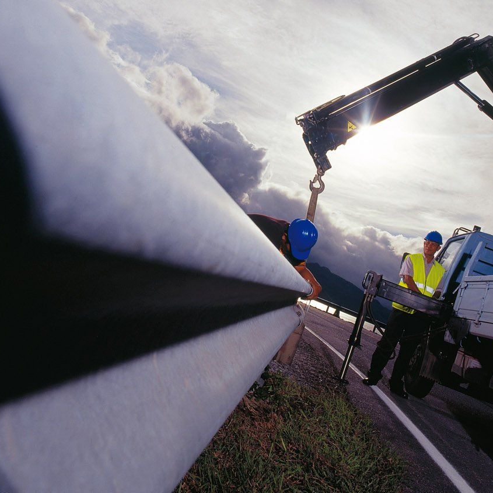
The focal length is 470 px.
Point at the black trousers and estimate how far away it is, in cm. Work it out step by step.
Position in the image: (391, 340)
Opposite edges: (377, 381), (416, 311)
Apparent size = sqrt((416 - 377)^2 + (381 - 311)^2) = 80 px
Actual size: about 74.1 cm
Distance = focal length * actual size / apparent size = 470 * 74.1 / 80 = 435.3 cm
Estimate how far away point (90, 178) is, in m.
0.838
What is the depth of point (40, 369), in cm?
92.0
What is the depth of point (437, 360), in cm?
419.4
